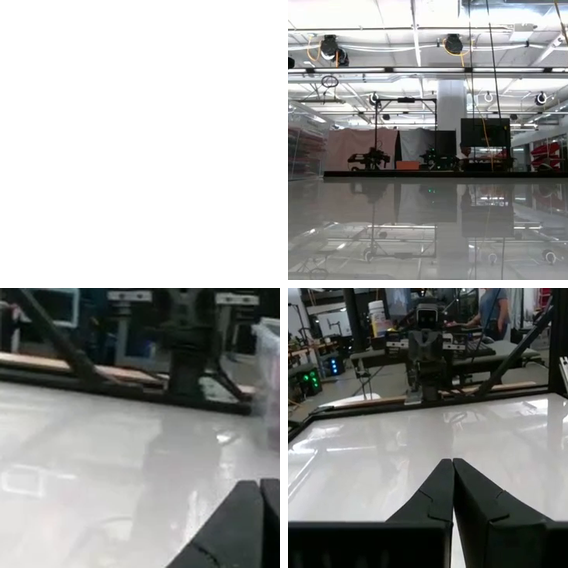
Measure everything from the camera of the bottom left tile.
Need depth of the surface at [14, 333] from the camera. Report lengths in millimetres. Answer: 2763
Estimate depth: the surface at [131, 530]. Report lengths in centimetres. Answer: 42.3
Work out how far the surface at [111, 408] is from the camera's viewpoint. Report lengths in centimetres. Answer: 68.8
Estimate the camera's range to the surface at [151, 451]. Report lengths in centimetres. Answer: 57.4
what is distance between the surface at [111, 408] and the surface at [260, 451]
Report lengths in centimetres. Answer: 21.2
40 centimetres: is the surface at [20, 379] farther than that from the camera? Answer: Yep
